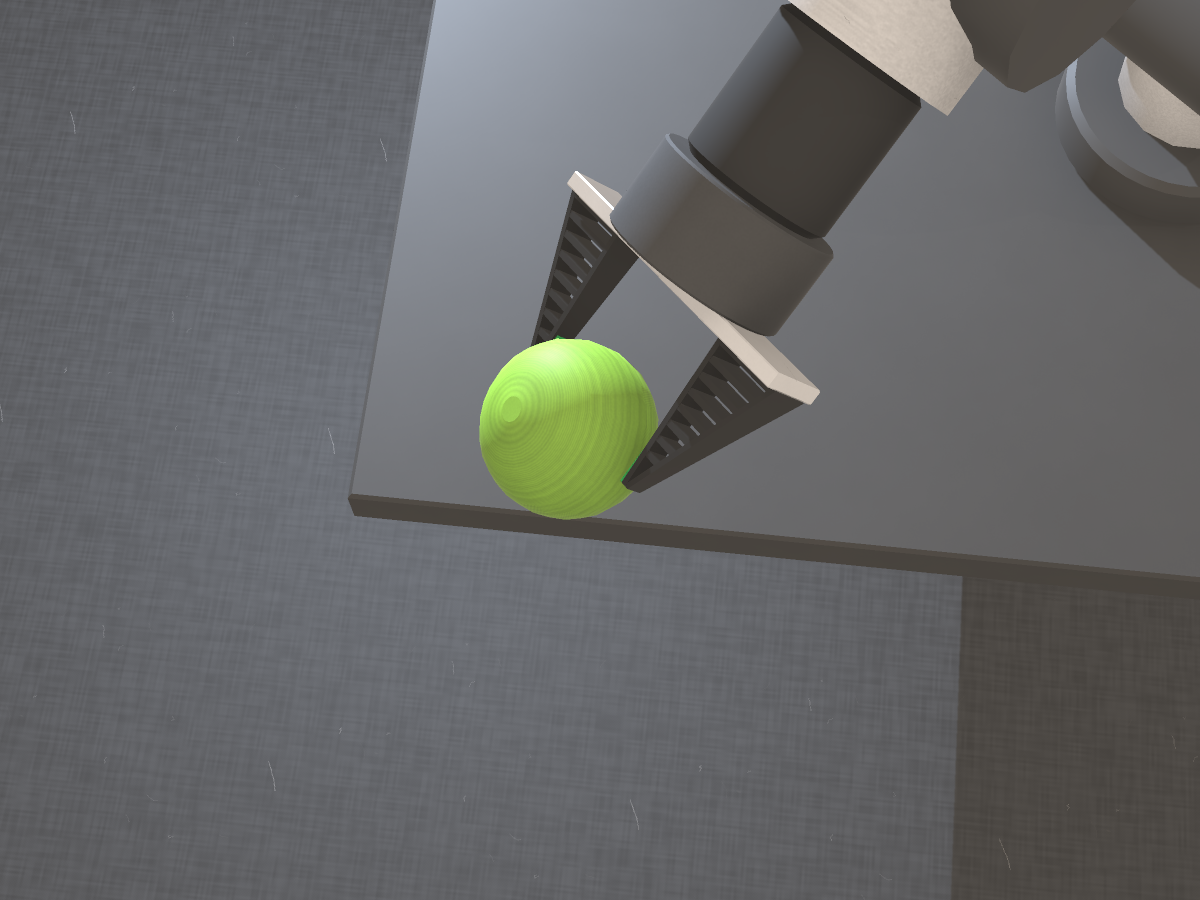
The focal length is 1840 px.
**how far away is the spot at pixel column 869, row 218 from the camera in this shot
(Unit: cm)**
Approx. 98.6 cm

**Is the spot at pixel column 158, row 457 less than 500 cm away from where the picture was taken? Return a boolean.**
True

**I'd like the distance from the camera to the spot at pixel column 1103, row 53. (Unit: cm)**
Approx. 98.3 cm

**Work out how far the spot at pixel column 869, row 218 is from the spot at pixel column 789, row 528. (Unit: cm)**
Approx. 18.3 cm

